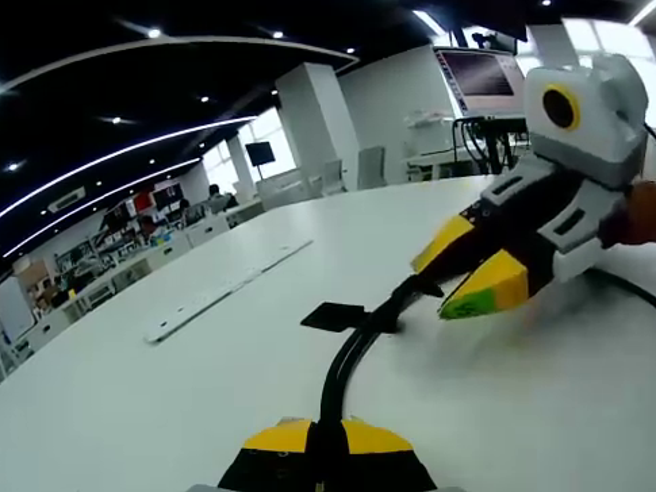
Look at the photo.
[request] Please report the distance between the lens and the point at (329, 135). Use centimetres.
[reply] 375.6
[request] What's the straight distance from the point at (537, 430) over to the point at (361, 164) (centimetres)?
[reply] 223.4
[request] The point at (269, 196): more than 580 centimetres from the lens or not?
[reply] Nope.
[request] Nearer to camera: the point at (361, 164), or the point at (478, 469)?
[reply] point at (478, 469)
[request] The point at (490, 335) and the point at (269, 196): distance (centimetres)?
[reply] 233.3
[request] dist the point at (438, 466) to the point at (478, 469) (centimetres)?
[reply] 1.7
